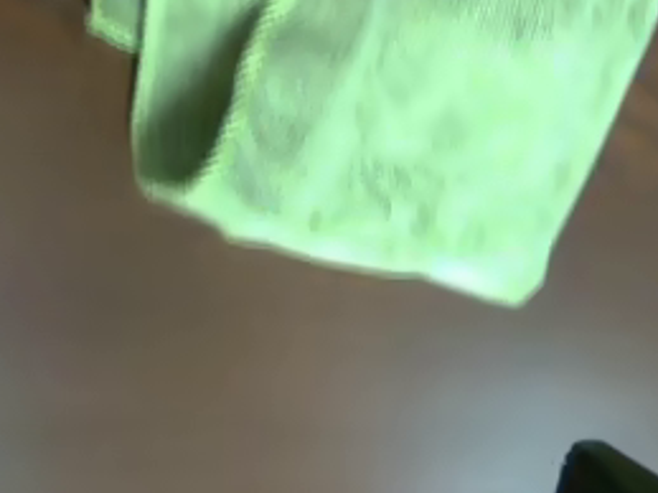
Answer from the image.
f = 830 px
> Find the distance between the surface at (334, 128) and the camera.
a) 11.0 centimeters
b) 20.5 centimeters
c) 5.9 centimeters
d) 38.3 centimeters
b
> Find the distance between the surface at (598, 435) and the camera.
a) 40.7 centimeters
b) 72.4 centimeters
a
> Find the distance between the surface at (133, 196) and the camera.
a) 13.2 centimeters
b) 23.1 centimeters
b
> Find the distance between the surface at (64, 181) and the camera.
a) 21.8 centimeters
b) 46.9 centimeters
a
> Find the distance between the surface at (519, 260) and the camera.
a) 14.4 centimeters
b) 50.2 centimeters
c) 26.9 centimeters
c
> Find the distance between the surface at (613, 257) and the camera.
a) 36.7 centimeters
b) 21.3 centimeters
a
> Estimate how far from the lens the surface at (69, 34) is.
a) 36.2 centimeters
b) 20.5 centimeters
b
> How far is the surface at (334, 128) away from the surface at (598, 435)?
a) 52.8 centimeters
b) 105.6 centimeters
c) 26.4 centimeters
c
